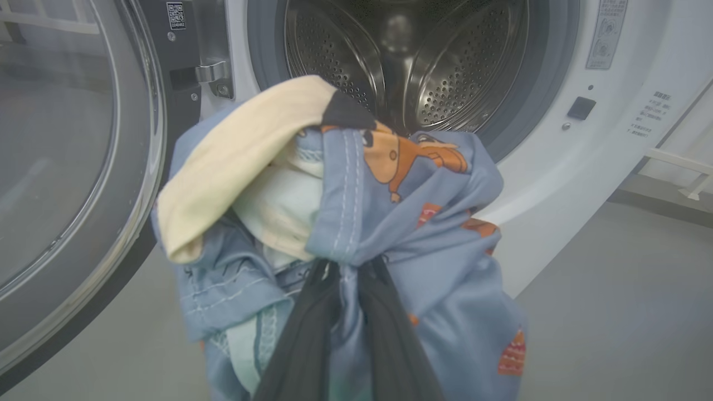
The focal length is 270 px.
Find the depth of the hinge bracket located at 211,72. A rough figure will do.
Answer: Approximately 27 cm.
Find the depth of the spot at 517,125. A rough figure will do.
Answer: Approximately 30 cm.
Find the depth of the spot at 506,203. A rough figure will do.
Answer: Approximately 35 cm.
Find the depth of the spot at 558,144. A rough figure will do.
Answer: Approximately 31 cm.
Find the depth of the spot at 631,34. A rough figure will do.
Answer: Approximately 23 cm.
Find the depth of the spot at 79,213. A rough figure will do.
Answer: Approximately 19 cm.
